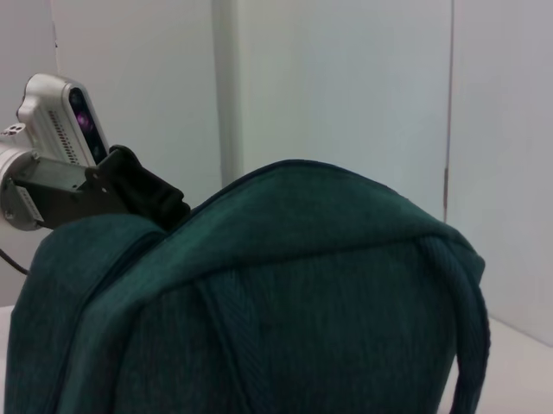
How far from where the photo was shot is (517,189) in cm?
48.1

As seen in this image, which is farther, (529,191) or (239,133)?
(239,133)

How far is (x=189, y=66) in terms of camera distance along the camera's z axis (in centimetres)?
130.8

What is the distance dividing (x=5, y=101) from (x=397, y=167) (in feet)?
3.521

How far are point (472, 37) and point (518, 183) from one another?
148mm

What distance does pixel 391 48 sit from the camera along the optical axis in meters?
0.630

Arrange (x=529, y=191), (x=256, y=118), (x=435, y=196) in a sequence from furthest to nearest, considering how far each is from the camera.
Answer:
(x=256, y=118) → (x=435, y=196) → (x=529, y=191)

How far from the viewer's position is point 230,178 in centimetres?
138.9

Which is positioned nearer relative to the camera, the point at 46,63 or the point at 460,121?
the point at 460,121

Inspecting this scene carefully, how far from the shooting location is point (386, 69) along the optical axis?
2.113ft

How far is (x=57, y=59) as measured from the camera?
1284 millimetres

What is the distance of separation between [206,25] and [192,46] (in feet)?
0.201

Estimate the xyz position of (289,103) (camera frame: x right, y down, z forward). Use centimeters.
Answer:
(1.1, -19.2, 94.4)

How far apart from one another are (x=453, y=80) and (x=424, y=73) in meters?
0.047

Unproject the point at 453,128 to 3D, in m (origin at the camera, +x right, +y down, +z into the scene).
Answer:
(0.177, -0.084, 0.546)

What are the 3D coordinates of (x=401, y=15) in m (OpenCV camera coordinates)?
(0.136, -0.223, 0.605)

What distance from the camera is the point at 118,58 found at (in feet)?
4.221

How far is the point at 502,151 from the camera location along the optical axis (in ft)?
1.611

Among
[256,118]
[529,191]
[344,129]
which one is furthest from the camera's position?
[256,118]

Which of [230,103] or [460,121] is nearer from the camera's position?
[460,121]

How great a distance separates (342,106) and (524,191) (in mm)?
334

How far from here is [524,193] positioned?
475mm

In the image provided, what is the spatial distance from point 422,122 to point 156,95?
88.7 cm
